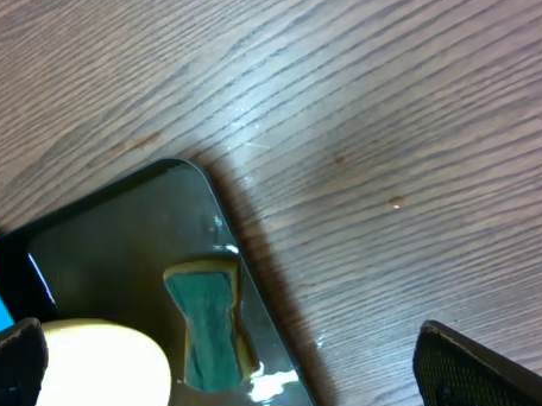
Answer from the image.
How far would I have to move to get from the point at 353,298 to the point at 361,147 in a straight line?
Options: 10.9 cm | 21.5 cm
10.9 cm

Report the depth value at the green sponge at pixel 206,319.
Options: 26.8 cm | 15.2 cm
26.8 cm

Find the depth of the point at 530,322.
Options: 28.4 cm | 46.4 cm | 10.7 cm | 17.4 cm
28.4 cm

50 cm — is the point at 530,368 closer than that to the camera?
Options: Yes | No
Yes

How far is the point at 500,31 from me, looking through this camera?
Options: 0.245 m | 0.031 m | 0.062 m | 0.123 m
0.245 m

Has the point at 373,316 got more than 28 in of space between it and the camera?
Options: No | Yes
No

